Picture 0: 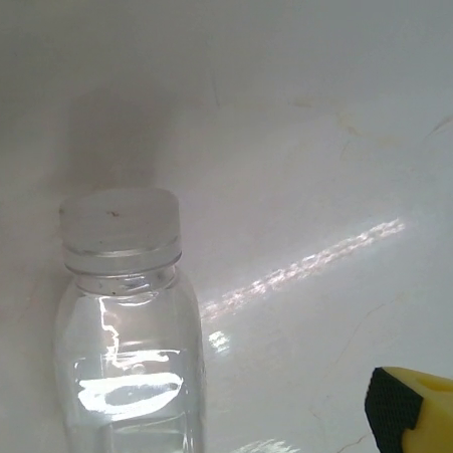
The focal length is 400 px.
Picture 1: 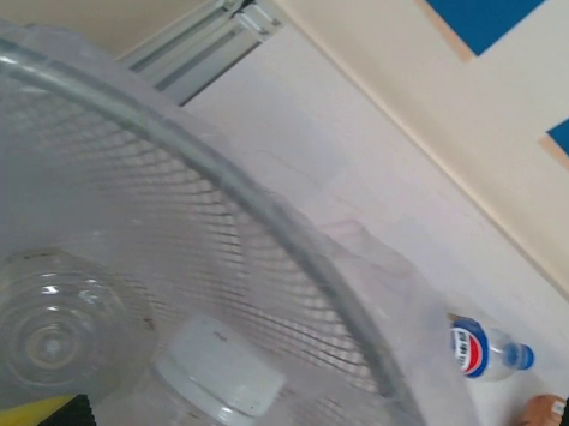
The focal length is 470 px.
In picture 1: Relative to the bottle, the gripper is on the left.
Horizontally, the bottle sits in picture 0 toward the left.
